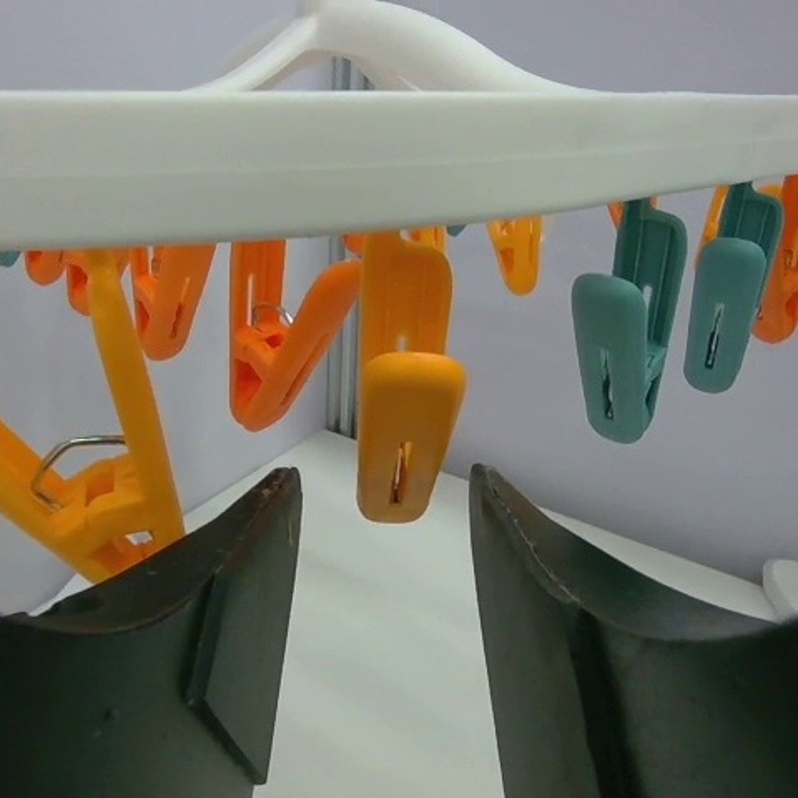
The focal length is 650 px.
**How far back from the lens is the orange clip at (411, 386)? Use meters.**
0.097 meters or so.

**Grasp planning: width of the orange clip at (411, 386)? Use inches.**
Maybe 0.6 inches.

